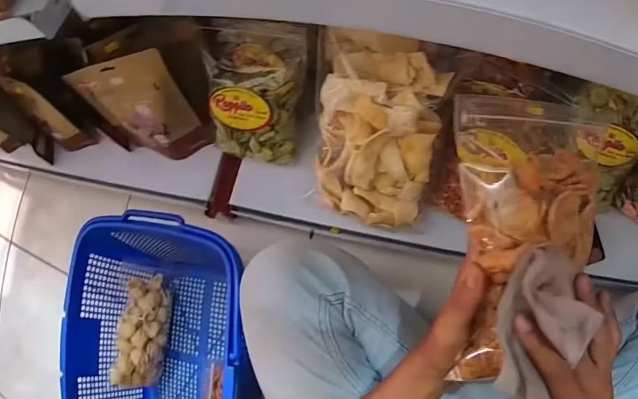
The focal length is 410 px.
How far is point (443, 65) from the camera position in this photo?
0.473 meters

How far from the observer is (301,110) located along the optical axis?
59.3cm

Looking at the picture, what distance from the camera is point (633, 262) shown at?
480 mm

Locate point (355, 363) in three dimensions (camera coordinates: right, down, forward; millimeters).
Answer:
(32, 169, 397)

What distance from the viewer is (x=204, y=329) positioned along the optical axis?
68.2cm

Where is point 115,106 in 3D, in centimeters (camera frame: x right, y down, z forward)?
(-31.9, -13.6, 55.6)

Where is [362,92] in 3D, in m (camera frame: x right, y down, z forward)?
(0.047, -0.122, 0.452)

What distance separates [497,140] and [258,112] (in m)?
0.312

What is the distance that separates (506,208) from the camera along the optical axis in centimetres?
25.9

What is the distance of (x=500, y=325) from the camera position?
0.246m

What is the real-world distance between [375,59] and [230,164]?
0.294 m

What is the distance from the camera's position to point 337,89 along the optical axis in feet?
1.556

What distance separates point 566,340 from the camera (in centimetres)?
22.8

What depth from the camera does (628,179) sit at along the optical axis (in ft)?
1.530
